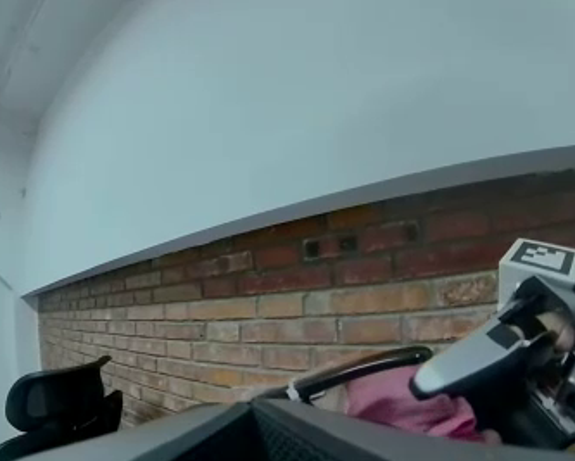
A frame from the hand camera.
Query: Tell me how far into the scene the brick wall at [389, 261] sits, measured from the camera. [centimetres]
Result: Close to 48.9 centimetres.
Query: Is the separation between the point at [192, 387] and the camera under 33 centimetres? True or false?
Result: False.
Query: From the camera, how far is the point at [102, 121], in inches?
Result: The point at [102, 121] sits about 35.9 inches away.
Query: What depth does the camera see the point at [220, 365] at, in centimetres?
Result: 60.5 centimetres or so.
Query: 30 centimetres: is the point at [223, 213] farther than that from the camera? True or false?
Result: True.
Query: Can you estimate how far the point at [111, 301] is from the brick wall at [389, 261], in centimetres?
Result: approx 103.7 centimetres
